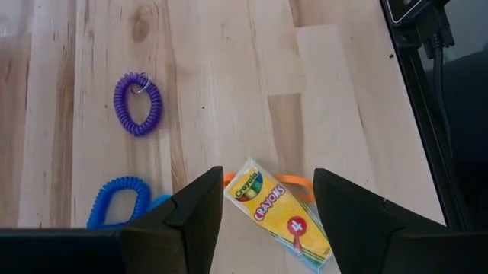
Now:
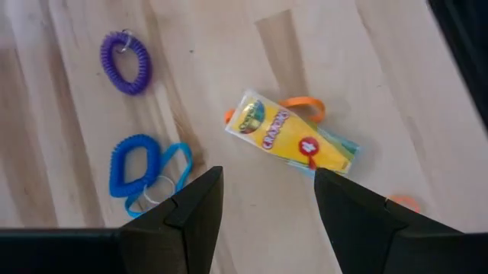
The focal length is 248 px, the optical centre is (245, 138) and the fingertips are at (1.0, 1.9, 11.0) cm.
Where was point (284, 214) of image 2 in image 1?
out of view
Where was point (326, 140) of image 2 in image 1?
[314, 223]
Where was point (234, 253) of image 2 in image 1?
out of view
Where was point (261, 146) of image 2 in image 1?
[253, 216]
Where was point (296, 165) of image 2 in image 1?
[282, 242]
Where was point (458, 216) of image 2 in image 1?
out of view
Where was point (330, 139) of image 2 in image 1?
[318, 223]
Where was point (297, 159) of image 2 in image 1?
[284, 236]
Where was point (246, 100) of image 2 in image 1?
[247, 169]
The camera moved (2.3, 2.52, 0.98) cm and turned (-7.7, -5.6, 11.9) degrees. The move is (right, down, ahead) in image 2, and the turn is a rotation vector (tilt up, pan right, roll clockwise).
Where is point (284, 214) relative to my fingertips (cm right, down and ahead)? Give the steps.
Same point in image 1: out of view, so can't triangulate
Depth by eye: about 19.8 cm
Right of the camera = (x - centre x) * depth / focal length = (284 - 245) * 19.8 / 248 = 3.1 cm
Down from the camera = (y - centre y) * depth / focal length = (214 - 138) * 19.8 / 248 = 6.1 cm
From the fingertips = (right, down, depth) - fingertips = (3.1, 6.1, 19.8) - (1.0, 1.9, 11.0) = (2.1, 4.2, 8.8) cm
Would the fingertips close on that exact spot? no
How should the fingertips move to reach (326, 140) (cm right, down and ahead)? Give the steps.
Same point in image 1: (314, 223)
Lens distortion: small
Without the rotation = (314, 223) rotated by (7.7, 5.6, -11.9) degrees = (351, 171)
Disparity in y = 171 - 140 = 31 px
Pixels from centre = 171 - 138 = 33 px
Depth = (focal length * move down - pixels from centre * move ahead) / disparity = (248 * 2.52 - 33 * 0.98) / 31 = (624.96 - 32.34) / 31 = 592.62 / 31 = 19.1 cm
Right of the camera = (x - centre x) * depth / focal length = (326 - 245) * 19.1 / 248 = 6.2 cm
Down from the camera = (y - centre y) * depth / focal length = (140 - 138) * 19.1 / 248 = 0.2 cm
From the fingertips = (right, down, depth) - fingertips = (6.2, 0.2, 19.1) - (1.0, 1.9, 11.0) = (5.2, -1.7, 8.1) cm
Would the fingertips close on that exact spot? no
